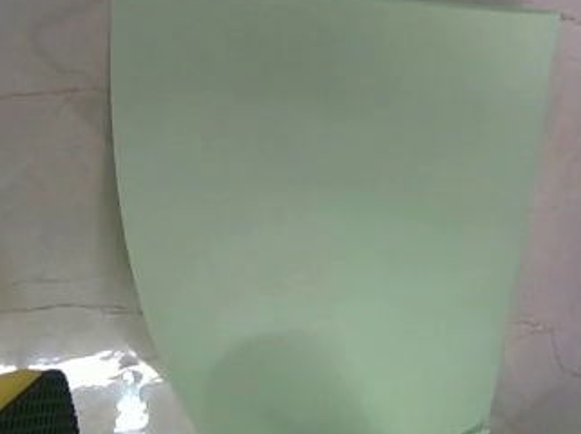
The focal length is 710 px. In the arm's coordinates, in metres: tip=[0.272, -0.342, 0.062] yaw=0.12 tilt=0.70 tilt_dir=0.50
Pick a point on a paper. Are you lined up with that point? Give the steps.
Paper: pixel (328, 150)
Spot straight below the gripper: (192, 298)
Error right in the image ≈ 0.028 m
Error up in the image ≈ 0.023 m
Image right, in the arm's axes = (cos(yaw), sin(yaw)) = (cos(0.12), sin(0.12)) = (0.993, 0.120)
Image up, in the arm's axes = (-sin(yaw), cos(yaw)) = (-0.120, 0.993)
Move = error right × image right + error up × image up = 0.028 × (0.993, 0.120) + 0.023 × (-0.120, 0.993) = (0.025, 0.026) m
New position = tip + move = (0.272, -0.342) + (0.025, 0.026) = (0.297, -0.316) m
Distance to move = √(0.025² + 0.026²) = 0.036 m
Lined up (within 0.02 m)? 0.036 ≥ 0.02, so no
